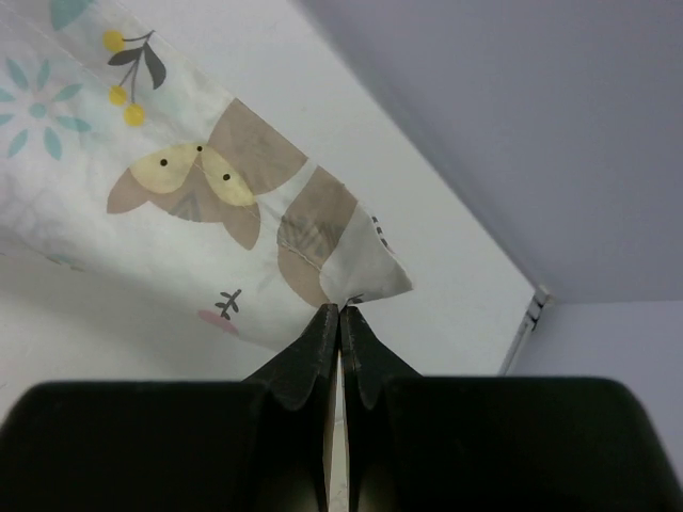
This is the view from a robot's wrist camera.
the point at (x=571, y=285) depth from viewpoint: 25.2 in
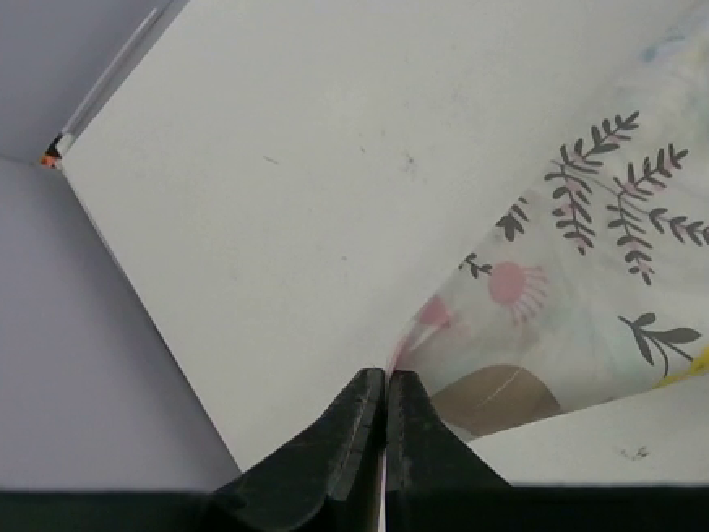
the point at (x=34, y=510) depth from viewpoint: 1.4 in
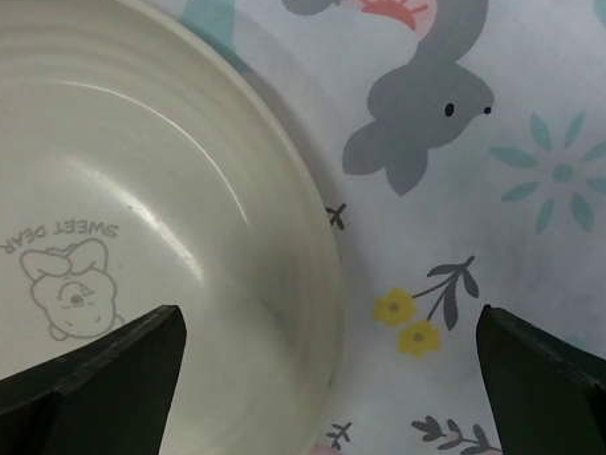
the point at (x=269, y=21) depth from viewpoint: 6.4 in
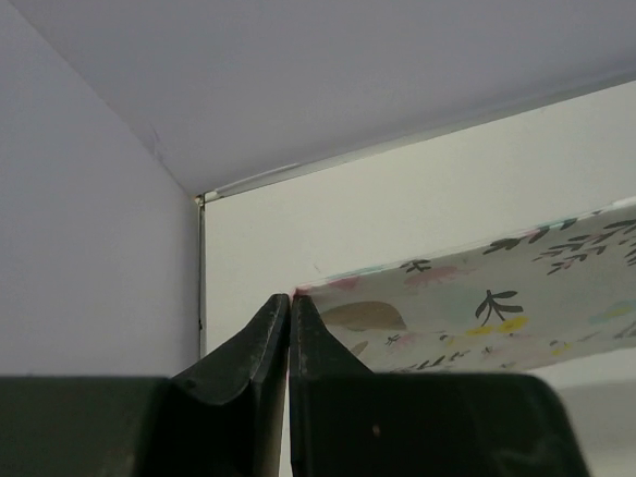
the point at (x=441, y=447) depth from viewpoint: 1.2 in
